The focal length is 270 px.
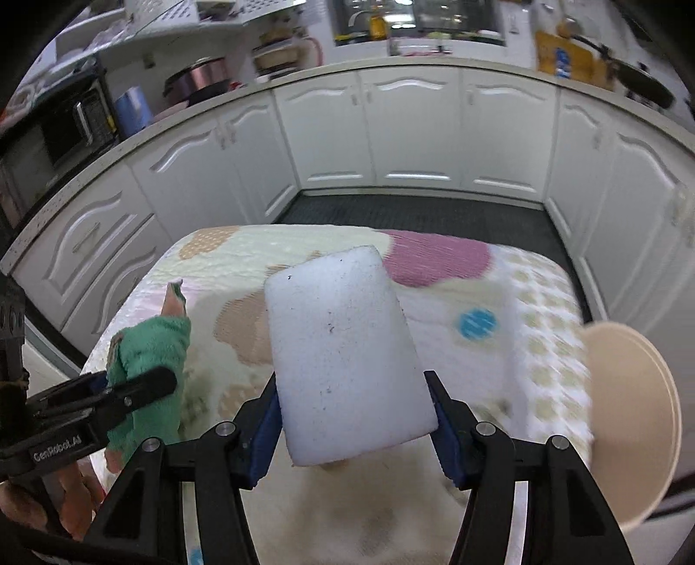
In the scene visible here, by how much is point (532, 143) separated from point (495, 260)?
119.0 centimetres

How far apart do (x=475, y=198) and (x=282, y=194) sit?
40.21 inches

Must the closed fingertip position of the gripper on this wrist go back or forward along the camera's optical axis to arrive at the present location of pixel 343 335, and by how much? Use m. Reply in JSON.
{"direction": "back", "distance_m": 0.030}

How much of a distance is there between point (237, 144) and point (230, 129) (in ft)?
0.247

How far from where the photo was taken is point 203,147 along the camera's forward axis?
2.433 ft

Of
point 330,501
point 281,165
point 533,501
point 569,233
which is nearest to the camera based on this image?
point 533,501

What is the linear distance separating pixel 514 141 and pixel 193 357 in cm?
140.0

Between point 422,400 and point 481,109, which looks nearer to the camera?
point 422,400

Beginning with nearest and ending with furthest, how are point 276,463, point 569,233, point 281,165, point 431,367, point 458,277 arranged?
point 276,463
point 431,367
point 458,277
point 569,233
point 281,165

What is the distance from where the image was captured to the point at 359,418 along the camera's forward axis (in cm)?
8.6

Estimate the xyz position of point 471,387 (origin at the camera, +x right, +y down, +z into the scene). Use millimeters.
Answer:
(84, 54, 165)

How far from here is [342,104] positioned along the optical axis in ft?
3.288

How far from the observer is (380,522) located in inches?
4.75

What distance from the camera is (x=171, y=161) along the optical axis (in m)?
0.631

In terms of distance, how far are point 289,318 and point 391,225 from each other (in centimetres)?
115.2

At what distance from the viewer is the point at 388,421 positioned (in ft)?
0.275

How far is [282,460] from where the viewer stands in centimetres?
15.6

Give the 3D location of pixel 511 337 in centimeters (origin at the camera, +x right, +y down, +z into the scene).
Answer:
(12.6, 2.2, 18.1)

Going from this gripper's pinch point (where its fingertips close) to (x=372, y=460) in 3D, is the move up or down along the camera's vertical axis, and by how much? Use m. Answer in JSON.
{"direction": "down", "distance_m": 0.058}

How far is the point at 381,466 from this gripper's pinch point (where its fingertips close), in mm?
65

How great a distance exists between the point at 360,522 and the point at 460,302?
181 millimetres

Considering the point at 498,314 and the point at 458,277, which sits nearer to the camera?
the point at 498,314

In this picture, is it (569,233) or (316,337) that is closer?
(316,337)

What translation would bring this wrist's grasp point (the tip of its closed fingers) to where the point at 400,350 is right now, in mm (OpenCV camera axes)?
(17, -22, -35)

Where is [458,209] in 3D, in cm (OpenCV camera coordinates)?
(53.7, -49.0, 118.0)

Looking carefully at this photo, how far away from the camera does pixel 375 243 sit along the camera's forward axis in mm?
276
